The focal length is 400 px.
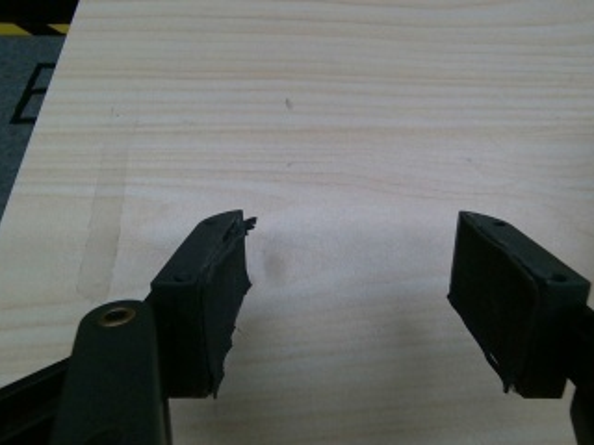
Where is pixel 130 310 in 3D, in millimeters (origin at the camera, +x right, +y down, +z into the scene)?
(-28, 15, 69)

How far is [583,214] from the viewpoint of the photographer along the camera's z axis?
5.33 inches

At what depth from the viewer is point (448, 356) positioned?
0.365 feet

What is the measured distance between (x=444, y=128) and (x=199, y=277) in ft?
0.39

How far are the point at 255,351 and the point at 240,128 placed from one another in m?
0.08

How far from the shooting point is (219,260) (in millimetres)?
80

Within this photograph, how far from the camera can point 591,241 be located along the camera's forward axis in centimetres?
13.0

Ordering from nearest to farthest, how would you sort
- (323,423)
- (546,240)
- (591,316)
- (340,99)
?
(591,316) < (323,423) < (546,240) < (340,99)

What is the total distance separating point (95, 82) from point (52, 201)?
5.6 centimetres

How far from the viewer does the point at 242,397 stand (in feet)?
0.35

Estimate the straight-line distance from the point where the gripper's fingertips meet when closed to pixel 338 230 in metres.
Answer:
0.02

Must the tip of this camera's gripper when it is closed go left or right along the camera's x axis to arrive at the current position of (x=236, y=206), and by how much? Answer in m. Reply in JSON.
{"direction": "left", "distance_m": 0.035}

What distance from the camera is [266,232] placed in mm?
131

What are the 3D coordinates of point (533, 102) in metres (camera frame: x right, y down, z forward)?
(0.098, -0.050, 0.161)

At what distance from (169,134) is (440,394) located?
124 millimetres

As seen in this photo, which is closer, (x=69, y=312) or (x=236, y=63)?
(x=69, y=312)

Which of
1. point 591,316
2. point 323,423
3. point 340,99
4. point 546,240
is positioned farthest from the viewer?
point 340,99

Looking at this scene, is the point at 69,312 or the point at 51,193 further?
the point at 51,193

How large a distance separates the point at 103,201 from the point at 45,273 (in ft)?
0.09

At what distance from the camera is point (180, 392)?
75 mm

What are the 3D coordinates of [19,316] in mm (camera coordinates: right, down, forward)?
(-78, 26, 117)

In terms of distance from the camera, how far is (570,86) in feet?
0.55

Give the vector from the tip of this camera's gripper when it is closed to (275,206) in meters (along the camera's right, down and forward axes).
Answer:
(-0.022, -0.013, 0.023)

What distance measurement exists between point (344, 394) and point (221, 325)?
0.04 meters

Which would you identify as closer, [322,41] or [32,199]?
[32,199]

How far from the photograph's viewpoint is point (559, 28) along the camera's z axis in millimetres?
187

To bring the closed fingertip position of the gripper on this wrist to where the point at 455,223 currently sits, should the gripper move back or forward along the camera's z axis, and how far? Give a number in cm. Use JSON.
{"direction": "forward", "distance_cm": 2.0}
